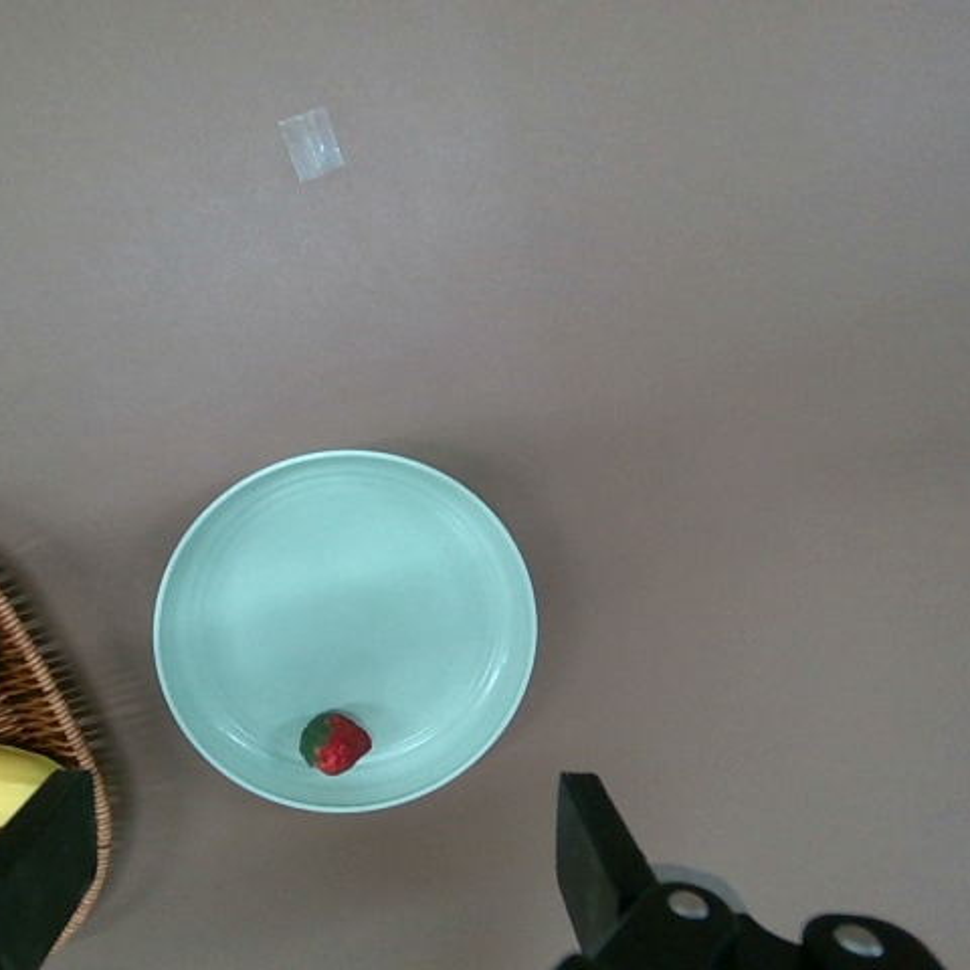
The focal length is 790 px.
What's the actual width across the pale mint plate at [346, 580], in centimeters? Around 19.8 cm.
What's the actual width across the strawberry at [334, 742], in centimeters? Around 3.2 cm.
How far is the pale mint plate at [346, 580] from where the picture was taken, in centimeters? Around 42.0 cm.
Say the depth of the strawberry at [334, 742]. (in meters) Around 0.409 m.
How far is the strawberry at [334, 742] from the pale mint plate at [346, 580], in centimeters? Around 8.4 cm.
